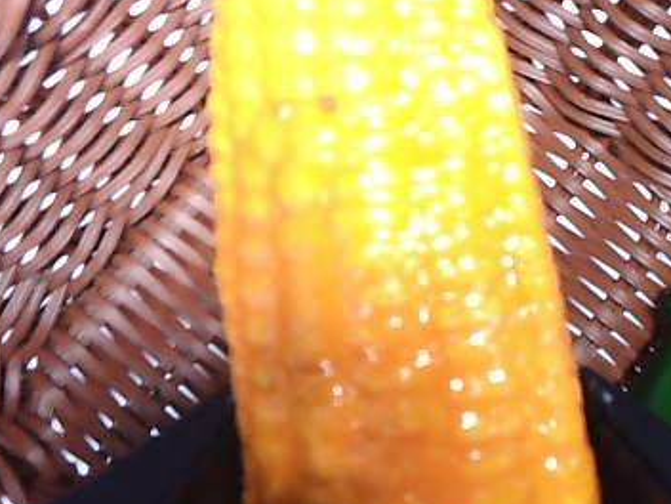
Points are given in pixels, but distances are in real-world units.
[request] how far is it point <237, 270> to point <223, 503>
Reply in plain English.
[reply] They're about 1.1 inches apart.
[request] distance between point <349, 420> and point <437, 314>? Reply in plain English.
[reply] roughly 0.6 inches
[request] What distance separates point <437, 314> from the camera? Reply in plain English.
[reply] Looks like 3.9 inches.
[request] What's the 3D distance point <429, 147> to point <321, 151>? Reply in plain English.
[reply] Around 0.5 inches.
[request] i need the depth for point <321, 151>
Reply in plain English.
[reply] 3.9 inches, roughly.
